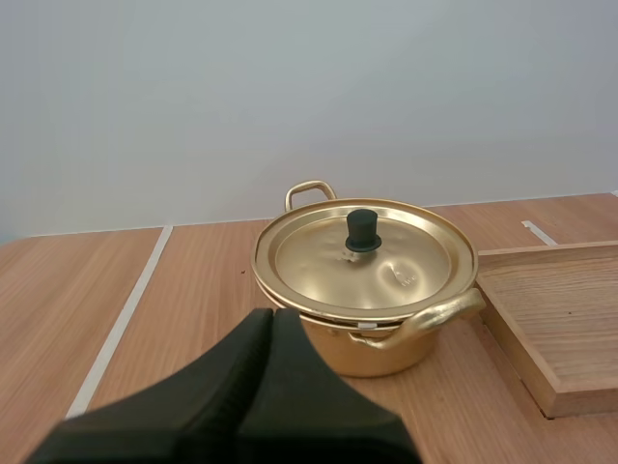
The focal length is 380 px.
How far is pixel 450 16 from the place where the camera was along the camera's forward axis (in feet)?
1.292

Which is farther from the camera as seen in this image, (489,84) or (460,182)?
(460,182)

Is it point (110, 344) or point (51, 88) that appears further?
point (51, 88)

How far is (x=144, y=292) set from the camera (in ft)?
1.215

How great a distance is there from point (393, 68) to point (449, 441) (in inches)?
14.24

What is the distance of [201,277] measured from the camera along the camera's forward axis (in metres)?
0.388

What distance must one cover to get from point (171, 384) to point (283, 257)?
0.716 ft

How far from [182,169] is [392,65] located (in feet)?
0.894

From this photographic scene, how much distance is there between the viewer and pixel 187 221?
48.9 centimetres

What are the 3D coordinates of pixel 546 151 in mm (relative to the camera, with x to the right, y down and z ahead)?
(298, -103, 482)

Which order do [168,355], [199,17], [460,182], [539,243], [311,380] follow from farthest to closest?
[460,182] → [539,243] → [199,17] → [168,355] → [311,380]

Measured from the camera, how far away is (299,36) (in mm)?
390

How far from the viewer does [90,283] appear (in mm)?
386

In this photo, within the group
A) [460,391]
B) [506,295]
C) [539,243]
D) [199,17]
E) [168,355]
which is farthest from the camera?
[539,243]

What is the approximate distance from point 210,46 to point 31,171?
0.262m

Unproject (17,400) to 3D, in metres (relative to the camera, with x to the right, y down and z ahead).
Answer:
(-0.213, 0.122, 0.267)

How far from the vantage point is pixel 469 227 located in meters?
0.454

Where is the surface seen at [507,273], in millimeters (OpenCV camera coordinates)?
(184, 40, 358)

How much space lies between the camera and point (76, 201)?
0.461 m

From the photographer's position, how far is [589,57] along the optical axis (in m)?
0.428

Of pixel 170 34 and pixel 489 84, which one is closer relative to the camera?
pixel 170 34

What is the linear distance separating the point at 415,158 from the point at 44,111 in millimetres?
428

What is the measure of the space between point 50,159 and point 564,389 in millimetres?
537
